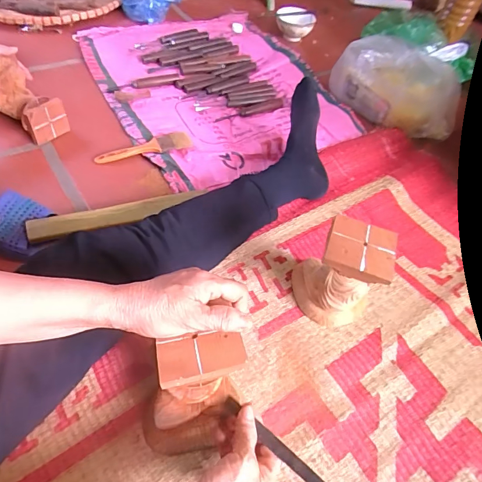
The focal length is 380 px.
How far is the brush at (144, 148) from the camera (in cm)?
72.4
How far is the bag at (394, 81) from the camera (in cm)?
84.4
